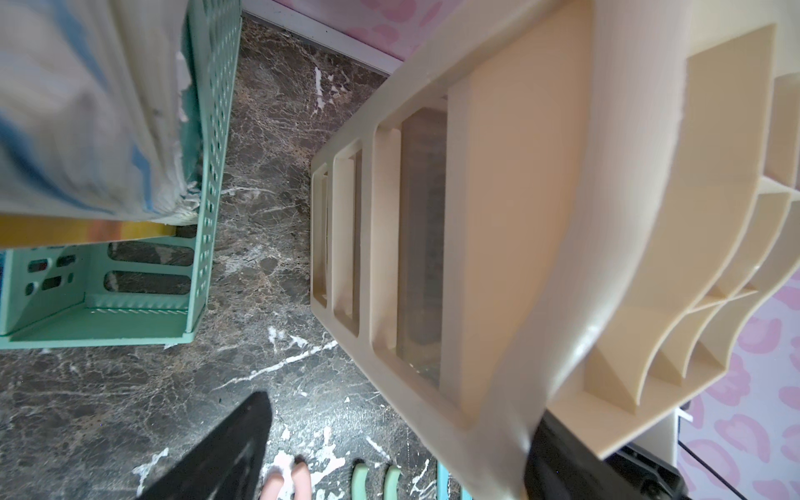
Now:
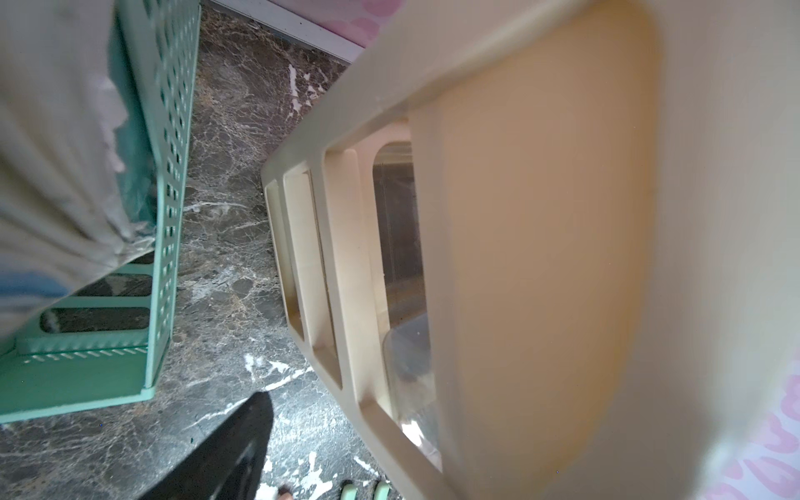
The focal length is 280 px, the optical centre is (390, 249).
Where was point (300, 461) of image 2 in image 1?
[315, 434]
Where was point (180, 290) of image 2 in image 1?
[215, 264]
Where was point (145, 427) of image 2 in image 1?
[181, 383]
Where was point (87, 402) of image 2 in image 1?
[140, 338]
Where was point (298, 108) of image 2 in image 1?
[322, 105]
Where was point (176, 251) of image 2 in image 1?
[214, 228]
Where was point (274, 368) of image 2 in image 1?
[294, 342]
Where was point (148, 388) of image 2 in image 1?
[188, 332]
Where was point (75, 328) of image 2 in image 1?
[130, 289]
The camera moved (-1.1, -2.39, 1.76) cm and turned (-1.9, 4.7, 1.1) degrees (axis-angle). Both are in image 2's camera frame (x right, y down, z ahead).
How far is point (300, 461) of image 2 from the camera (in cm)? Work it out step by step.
In image 1: (315, 434)
Lens distortion: small, but non-square pixels can throw off triangulation
Depth ≈ 29.6 cm
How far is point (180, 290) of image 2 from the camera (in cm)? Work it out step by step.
In image 1: (215, 264)
Lens distortion: small
With the camera's turn undone = (215, 264) rotated by (1.9, -4.7, -1.1) degrees = (182, 259)
Shift in y = 259 - 290 = -31 px
Pixels from centre = 259 - 249 = 10 px
Depth = (focal length * move down - pixels from centre * move ahead) / shift = (280 * (-2.39) - 10 * 1.76) / (-31) = (-669.2 - 17.6) / (-31) = -686.8 / (-31) = 22.2 cm
